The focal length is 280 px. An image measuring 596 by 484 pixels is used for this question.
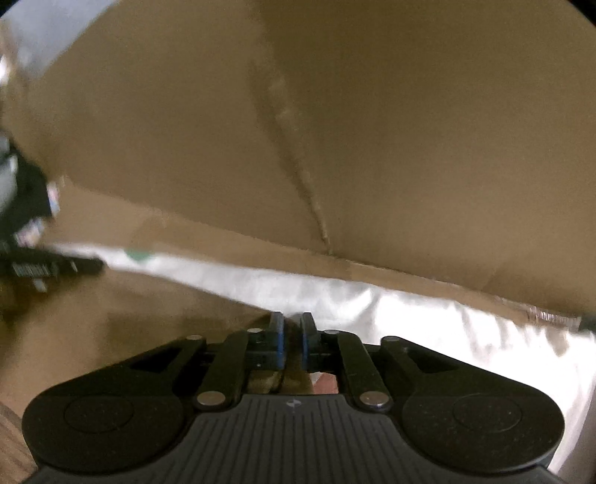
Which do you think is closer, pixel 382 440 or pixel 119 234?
pixel 382 440

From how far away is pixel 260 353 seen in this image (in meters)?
0.089

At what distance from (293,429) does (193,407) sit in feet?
0.078

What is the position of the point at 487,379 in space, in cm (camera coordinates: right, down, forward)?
(5.3, 3.5, 5.8)

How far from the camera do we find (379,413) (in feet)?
0.178

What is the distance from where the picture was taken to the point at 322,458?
0.137 ft

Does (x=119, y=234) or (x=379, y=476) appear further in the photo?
(x=119, y=234)

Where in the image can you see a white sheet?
[428, 317]

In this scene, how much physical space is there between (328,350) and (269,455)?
0.054m

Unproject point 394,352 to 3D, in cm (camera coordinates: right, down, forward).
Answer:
(2.9, 2.9, 7.7)

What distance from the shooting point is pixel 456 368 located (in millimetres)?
66

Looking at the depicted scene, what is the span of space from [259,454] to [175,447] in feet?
0.056

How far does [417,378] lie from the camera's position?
0.207 feet

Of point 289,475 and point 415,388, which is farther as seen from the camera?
point 415,388

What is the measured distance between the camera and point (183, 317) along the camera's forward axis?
0.145 metres

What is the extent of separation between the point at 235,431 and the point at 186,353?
0.111 feet

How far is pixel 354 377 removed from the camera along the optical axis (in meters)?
0.067

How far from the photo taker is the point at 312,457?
4.2 cm

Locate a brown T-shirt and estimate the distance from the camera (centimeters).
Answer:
(157, 324), 14.1 centimeters
